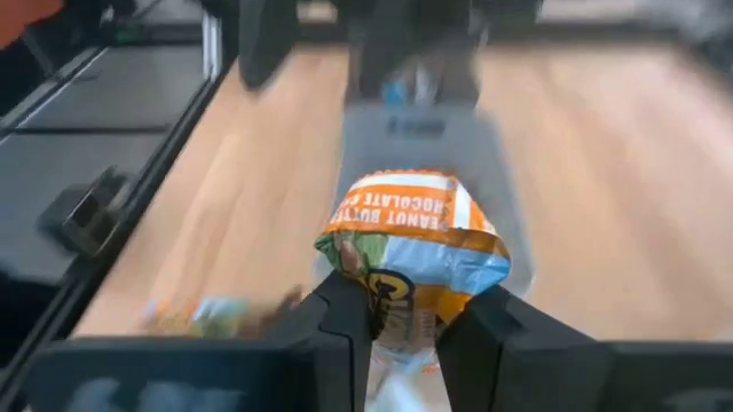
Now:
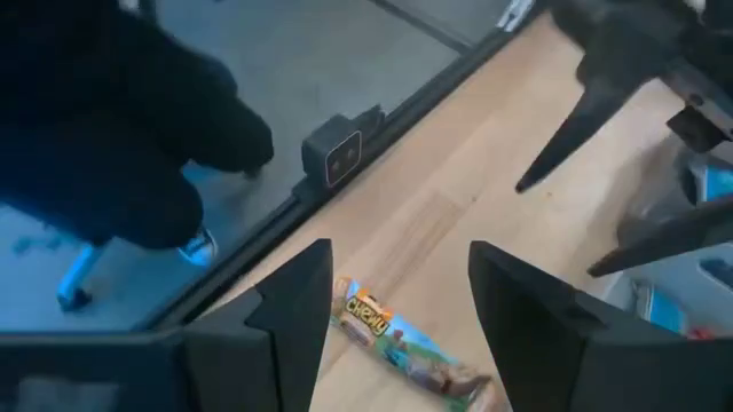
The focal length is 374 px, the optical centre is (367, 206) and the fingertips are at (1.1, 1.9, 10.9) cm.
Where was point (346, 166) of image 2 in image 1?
[105, 228]
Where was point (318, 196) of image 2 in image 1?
[93, 268]
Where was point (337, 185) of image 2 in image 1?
[108, 250]
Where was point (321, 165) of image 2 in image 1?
[70, 234]
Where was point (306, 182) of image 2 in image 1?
[77, 264]
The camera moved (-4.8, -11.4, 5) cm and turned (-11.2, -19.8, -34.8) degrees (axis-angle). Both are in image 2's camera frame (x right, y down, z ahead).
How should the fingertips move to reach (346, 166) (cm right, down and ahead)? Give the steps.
Same point in image 1: (105, 228)
Lens distortion: small
Without the rotation = (105, 228) rotated by (11.2, 19.8, 34.8) degrees = (302, 58)
Parallax in y = 58 - 166 = -108 px
Pixels from centre = 58 - 206 = -148 px
Depth = (focal length × move down - pixels from centre × move ahead) / parallax = (374 × (-11.4) - (-148) × 5) / (-108) = (-4263.6 - (-740)) / (-108) = -3523.6 / (-108) = 32.6 cm
Right of the camera = (x - centre x) × depth / focal length = (346 - 367) × 32.6 / 374 = -1.8 cm
Down from the camera = (y - centre y) × depth / focal length = (166 - 206) × 32.6 / 374 = -3.5 cm
From the fingertips = (right, down, depth) - fingertips = (-1.8, -3.5, 32.6) - (1.1, 1.9, 10.9) = (-2.9, -5.4, 21.7) cm
Between the fingers? no
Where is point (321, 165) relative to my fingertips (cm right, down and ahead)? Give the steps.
Same point in image 1: (70, 234)
Lens distortion: small
Without the rotation = (70, 234) rotated by (11.2, 19.8, 34.8) degrees = (278, 49)
Parallax in y = 49 - 165 = -116 px
Pixels from centre = 49 - 206 = -157 px
Depth = (focal length × move down - pixels from centre × move ahead) / parallax = (374 × (-11.4) - (-157) × 5) / (-116) = (-4263.6 - (-785)) / (-116) = -3478.6 / (-116) = 30.0 cm
Right of the camera = (x - centre x) × depth / focal length = (321 - 367) × 30.0 / 374 = -3.7 cm
Down from the camera = (y - centre y) × depth / focal length = (165 - 206) × 30.0 / 374 = -3.3 cm
From the fingertips = (right, down, depth) - fingertips = (-3.7, -3.3, 30.0) - (1.1, 1.9, 10.9) = (-4.8, -5.2, 19.1) cm
Between the fingers? no
